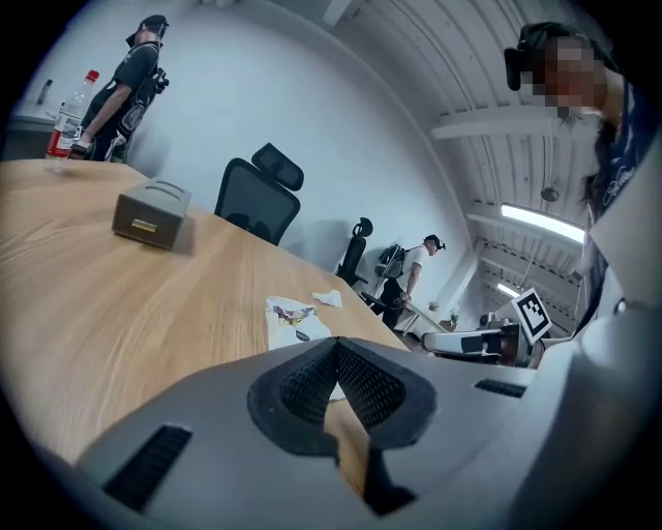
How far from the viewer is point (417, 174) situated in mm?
1744

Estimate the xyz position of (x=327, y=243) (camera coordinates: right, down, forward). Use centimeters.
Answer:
(-7.0, -19.8, 163.8)

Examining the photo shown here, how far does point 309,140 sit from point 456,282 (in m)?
4.14

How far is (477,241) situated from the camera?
320.2cm

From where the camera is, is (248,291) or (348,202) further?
(348,202)

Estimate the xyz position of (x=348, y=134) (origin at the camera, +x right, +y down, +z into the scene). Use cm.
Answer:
(13.6, -124.1, 125.6)

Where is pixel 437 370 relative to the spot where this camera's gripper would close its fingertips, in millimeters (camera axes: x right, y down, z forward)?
(39, -4, -54)

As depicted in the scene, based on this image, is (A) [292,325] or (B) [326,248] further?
(B) [326,248]

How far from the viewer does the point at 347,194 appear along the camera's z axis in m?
1.51

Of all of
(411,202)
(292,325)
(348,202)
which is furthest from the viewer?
(411,202)

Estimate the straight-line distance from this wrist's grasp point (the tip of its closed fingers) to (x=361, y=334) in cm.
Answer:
31.3

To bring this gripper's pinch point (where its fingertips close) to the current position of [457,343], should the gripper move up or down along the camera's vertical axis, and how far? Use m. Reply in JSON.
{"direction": "down", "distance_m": 0.044}

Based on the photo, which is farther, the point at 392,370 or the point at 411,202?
the point at 411,202

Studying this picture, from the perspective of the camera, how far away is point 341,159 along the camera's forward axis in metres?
1.35

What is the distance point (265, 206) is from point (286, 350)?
961 millimetres

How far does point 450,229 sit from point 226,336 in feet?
11.10

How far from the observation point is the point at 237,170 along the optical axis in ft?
2.22

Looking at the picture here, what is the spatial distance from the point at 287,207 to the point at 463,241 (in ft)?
12.61

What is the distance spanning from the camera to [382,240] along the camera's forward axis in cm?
191.5

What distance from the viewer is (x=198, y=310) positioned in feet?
0.53

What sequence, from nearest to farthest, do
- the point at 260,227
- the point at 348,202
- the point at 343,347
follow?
the point at 343,347, the point at 260,227, the point at 348,202

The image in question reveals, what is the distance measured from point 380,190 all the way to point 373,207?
20.3cm

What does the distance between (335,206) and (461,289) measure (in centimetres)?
394.6

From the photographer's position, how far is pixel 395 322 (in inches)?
66.36

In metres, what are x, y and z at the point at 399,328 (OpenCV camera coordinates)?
(1.458, 1.471, 3.161)

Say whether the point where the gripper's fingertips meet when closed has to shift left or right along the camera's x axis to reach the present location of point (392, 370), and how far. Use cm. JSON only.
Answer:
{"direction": "right", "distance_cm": 1.9}

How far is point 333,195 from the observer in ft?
4.79
